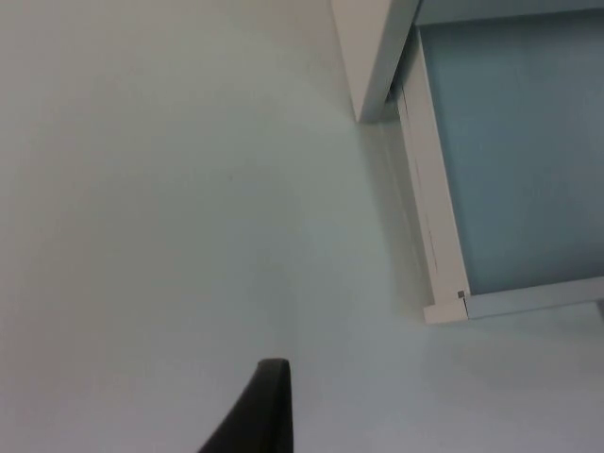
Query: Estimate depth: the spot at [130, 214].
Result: 15 in
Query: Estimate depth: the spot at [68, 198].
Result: 15 in
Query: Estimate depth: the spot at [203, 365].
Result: 14 in
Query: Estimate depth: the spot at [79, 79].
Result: 16 in
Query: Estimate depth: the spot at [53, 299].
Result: 14 in
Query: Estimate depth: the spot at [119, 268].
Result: 15 in
